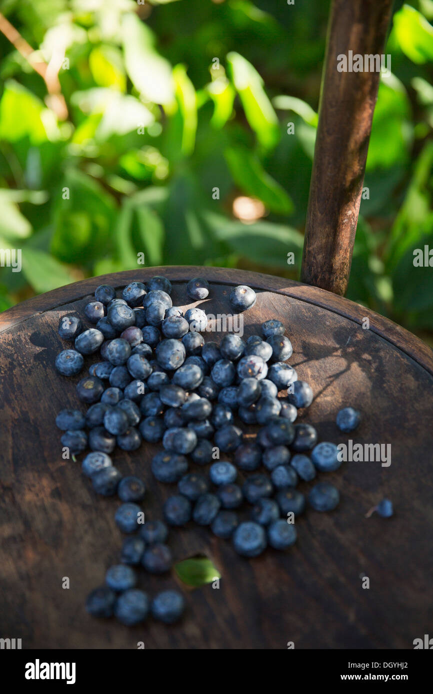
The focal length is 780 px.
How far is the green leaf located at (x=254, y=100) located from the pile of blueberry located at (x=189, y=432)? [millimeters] About 310 millimeters.
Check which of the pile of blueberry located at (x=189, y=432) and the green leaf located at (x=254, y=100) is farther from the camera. The green leaf.
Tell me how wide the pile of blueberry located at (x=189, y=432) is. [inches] About 4.9 inches.
